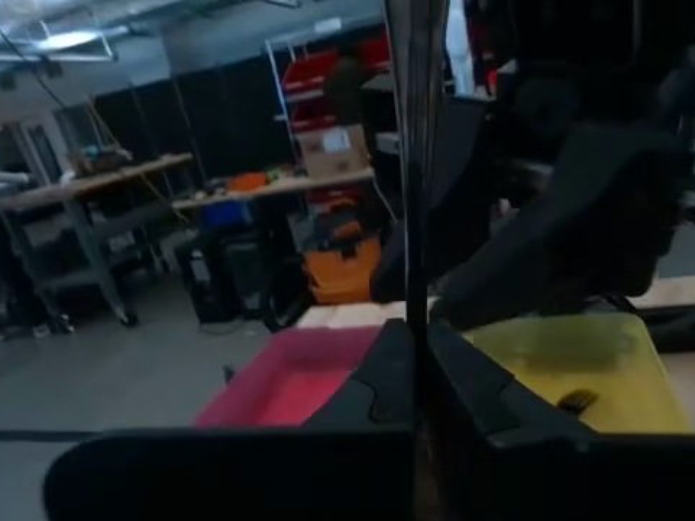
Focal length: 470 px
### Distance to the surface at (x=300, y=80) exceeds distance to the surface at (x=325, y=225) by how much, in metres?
1.25 metres.

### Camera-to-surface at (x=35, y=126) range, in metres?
4.65 metres.

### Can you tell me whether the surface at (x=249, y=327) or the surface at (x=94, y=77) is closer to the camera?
The surface at (x=249, y=327).

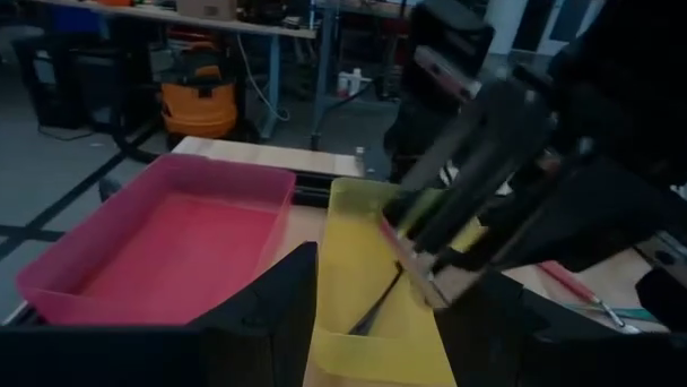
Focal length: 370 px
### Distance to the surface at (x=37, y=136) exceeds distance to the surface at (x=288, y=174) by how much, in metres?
1.79 metres.

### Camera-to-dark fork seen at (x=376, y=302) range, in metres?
0.40 metres.

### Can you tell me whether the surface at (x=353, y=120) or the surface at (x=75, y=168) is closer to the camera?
The surface at (x=75, y=168).

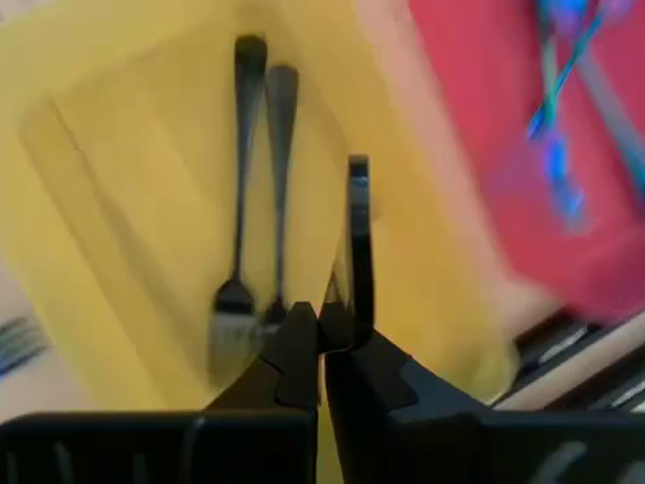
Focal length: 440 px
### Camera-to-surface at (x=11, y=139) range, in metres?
0.22 metres.

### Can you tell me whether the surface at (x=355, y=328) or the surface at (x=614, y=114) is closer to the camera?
The surface at (x=355, y=328).

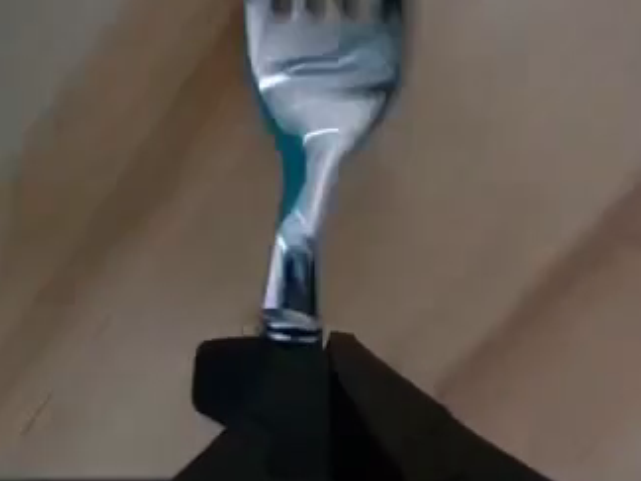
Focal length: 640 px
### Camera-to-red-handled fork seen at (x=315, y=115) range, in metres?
0.11 metres.

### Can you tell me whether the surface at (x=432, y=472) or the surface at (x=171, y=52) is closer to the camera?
The surface at (x=432, y=472).

